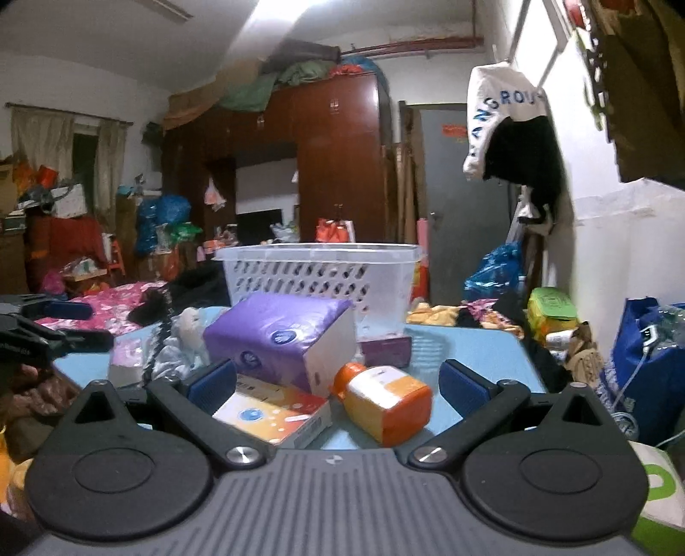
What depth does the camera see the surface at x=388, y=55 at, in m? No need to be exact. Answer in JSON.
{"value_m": 2.68}

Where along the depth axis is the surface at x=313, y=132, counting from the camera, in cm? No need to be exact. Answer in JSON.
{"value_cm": 259}

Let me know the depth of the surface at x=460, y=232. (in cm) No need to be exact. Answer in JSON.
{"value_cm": 261}

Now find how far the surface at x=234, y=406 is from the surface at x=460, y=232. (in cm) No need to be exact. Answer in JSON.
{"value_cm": 270}

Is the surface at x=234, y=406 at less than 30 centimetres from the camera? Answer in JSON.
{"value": true}

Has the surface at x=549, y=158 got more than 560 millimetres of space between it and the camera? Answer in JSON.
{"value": true}

